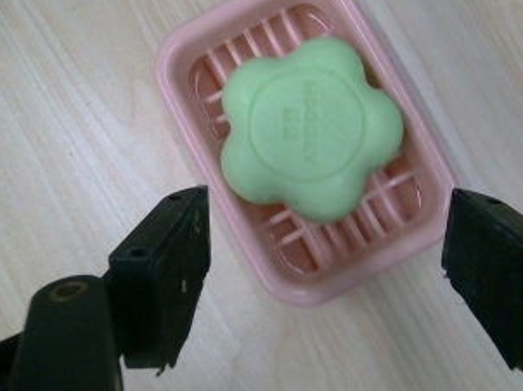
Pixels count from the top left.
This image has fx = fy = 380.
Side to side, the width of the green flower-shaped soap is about 2.3 inches.
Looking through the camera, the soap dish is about 6.0 inches away.
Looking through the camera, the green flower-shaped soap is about 4.9 inches away.
